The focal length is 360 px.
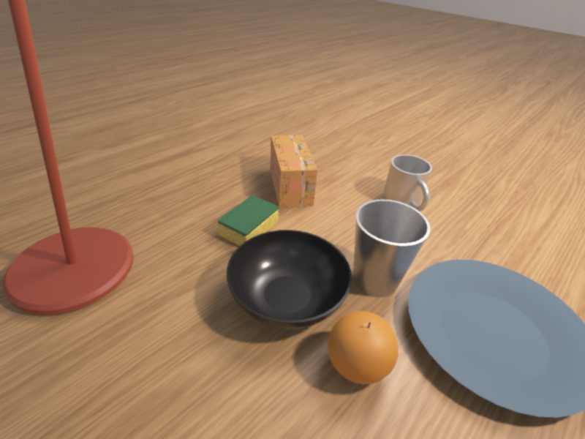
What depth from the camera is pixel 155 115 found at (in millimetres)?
923

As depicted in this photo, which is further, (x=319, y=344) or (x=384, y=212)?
(x=384, y=212)

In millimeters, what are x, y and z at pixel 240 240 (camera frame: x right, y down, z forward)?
(-79, 32, 549)

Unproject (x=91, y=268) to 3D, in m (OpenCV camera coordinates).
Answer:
(-0.271, 0.065, 0.484)

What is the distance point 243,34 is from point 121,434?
5.667 feet

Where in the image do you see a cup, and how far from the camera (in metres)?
(383, 257), 0.437 metres

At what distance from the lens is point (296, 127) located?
0.92 m

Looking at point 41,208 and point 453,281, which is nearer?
point 453,281

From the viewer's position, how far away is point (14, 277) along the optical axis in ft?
1.52

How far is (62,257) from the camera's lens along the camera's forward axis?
19.53 inches

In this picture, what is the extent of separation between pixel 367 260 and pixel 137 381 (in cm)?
29.6

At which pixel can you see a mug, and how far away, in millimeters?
[408,182], 619 millimeters

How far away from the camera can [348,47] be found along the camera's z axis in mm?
1610

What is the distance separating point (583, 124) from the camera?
1047 mm

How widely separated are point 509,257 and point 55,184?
0.65 meters

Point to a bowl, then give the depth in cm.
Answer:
[289,278], 50.9 cm

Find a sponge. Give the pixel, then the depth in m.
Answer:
[248,219], 0.561 m

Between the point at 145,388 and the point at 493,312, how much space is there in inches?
17.27

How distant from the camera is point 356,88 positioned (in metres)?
1.18

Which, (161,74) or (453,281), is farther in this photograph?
(161,74)

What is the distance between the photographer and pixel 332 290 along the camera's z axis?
0.48 m
